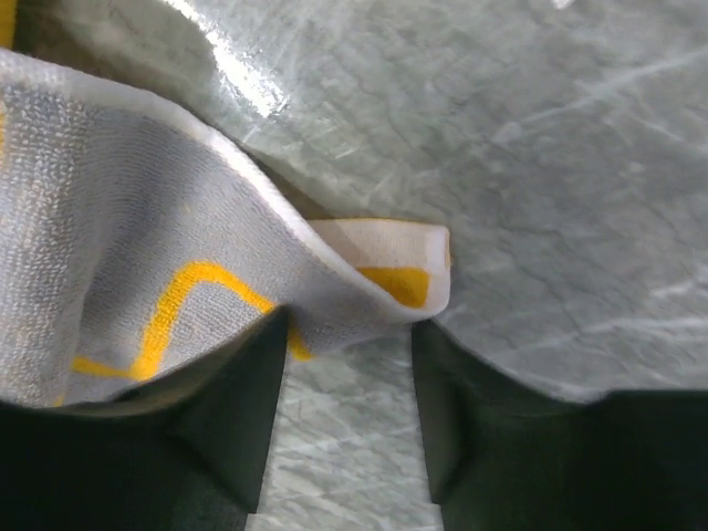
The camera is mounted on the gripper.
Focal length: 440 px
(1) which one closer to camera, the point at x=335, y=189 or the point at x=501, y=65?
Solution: point at x=501, y=65
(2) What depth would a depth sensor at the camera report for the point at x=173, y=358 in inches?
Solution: 6.1
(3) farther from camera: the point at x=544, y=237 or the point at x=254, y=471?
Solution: point at x=544, y=237
